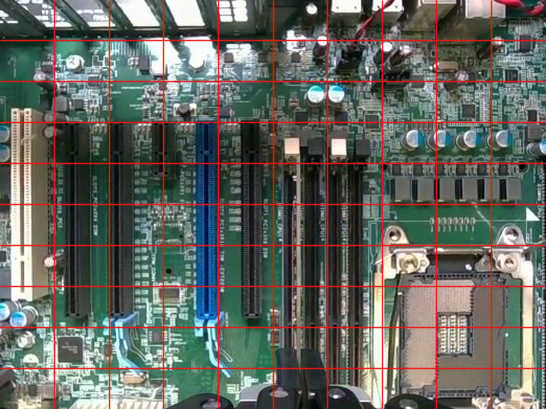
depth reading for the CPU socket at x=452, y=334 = 19.3 cm
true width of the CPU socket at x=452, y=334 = 5.0 cm
